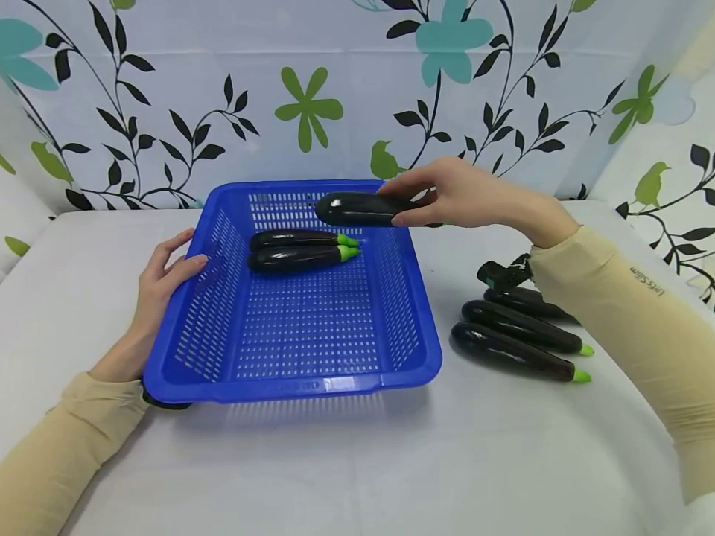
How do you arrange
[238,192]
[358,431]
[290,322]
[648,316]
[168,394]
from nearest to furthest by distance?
[648,316] → [168,394] → [358,431] → [290,322] → [238,192]

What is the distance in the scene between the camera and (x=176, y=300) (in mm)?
369

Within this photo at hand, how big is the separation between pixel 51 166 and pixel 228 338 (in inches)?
19.34

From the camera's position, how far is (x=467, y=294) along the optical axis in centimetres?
51.5

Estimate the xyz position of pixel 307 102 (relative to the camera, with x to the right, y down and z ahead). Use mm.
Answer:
(-74, -274, 535)

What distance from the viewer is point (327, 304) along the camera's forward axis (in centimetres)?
49.4

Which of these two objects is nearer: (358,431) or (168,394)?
(168,394)

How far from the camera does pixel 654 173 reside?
1.933 ft

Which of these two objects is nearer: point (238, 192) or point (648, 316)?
point (648, 316)

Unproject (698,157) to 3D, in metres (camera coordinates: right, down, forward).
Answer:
(0.508, -0.183, 0.529)

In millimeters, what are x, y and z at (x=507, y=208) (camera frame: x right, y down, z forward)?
(131, -58, 313)

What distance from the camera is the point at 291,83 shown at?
515 millimetres

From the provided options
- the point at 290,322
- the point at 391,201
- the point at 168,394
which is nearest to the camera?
the point at 168,394

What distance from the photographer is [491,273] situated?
0.369 m

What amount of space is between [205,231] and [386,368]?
11.42 inches

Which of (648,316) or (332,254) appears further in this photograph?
(332,254)

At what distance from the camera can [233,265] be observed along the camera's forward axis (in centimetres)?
50.3

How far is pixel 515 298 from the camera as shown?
484mm

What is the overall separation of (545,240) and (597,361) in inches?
9.07

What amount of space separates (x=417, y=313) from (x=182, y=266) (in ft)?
0.839

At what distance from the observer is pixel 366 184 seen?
1.757 ft

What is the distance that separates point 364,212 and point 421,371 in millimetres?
220

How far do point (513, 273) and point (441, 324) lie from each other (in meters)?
0.147
